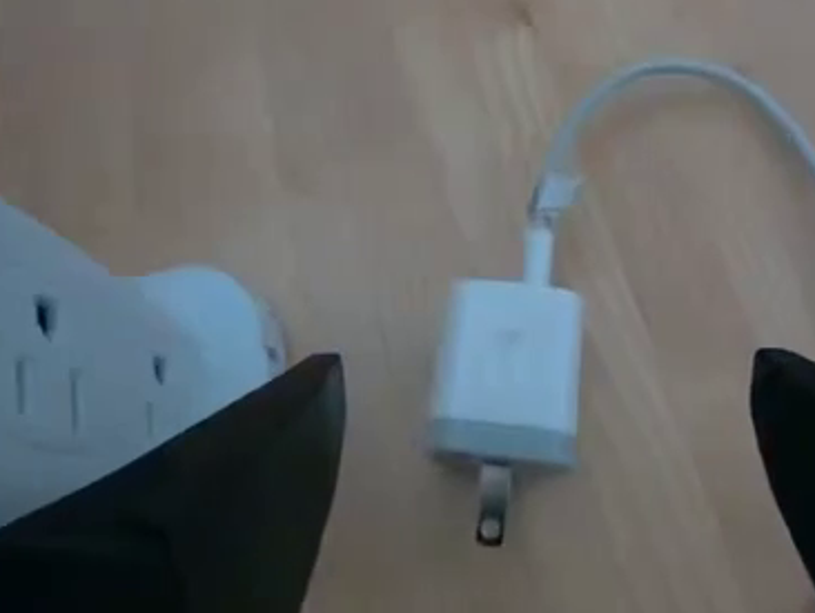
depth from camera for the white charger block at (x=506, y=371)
0.158 m
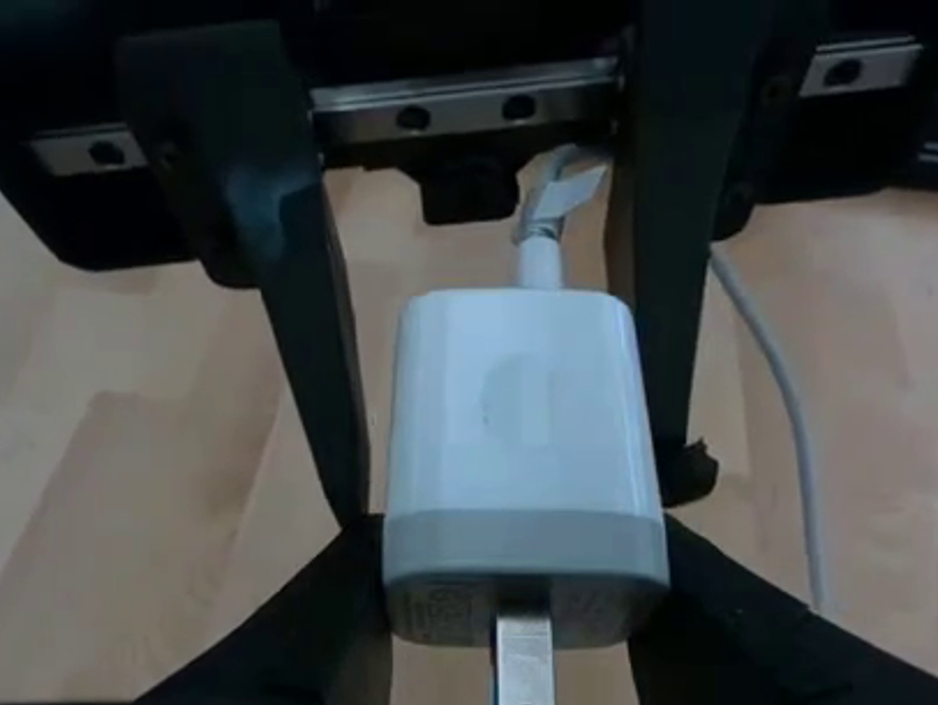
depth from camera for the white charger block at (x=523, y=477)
0.081 m
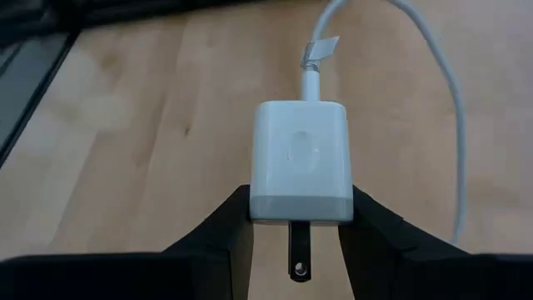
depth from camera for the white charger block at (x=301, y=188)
0.081 m
